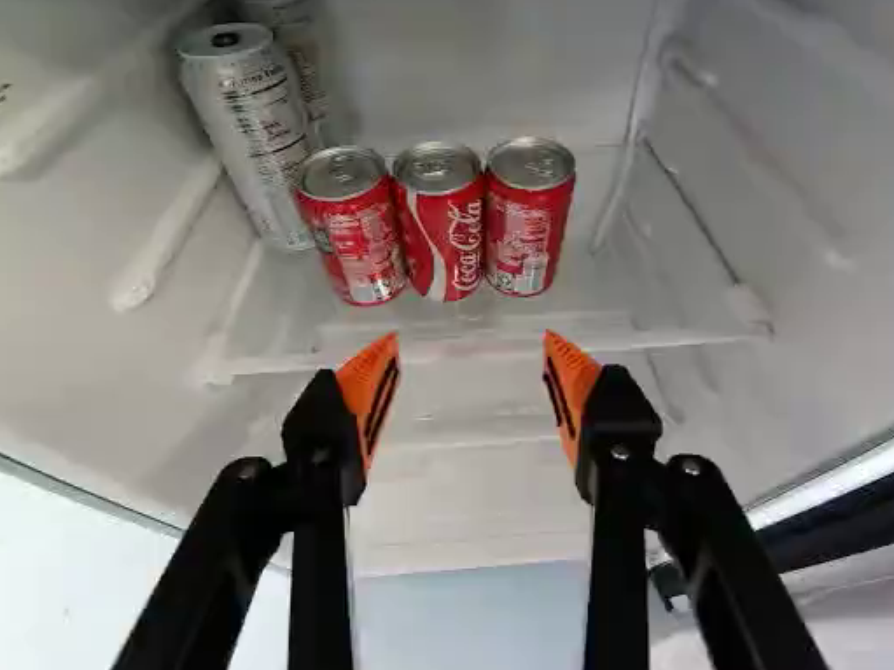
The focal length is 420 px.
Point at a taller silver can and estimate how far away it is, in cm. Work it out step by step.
Location: (252, 133)
Endpoints: (218, 157), (307, 112)
Apparent span = sqrt((307 - 218)^2 + (157 - 112)^2) = 100 px
Physical span ≈ 6.7 cm
Depth = focal length * physical span / apparent span = 420 * 6.7 / 100 = 28.1 cm
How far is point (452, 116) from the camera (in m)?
0.460
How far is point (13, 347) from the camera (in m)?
0.169
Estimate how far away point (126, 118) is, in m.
0.227
